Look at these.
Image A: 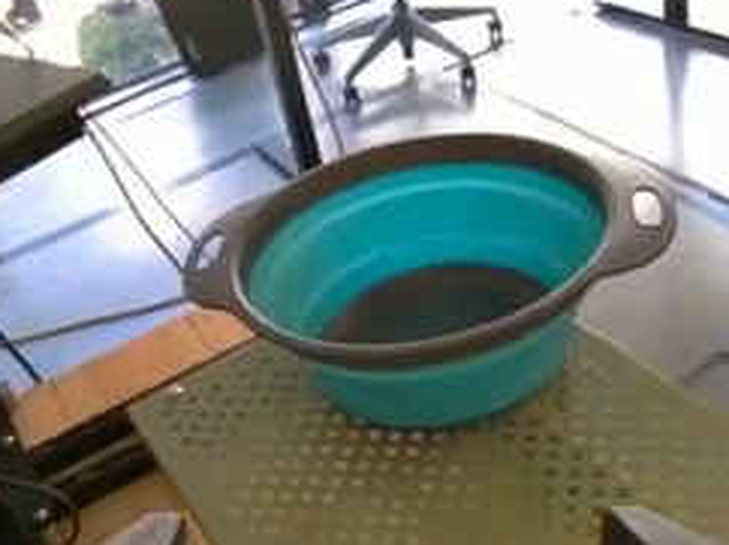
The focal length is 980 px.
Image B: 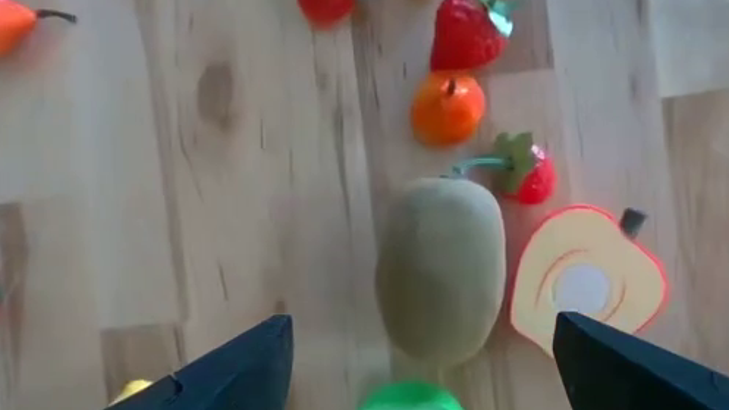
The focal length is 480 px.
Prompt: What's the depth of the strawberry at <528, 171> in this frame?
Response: approx. 18.8 cm

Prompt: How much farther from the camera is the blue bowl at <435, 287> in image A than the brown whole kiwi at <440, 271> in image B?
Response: 40.1 cm

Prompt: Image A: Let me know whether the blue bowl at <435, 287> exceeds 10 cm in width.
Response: yes

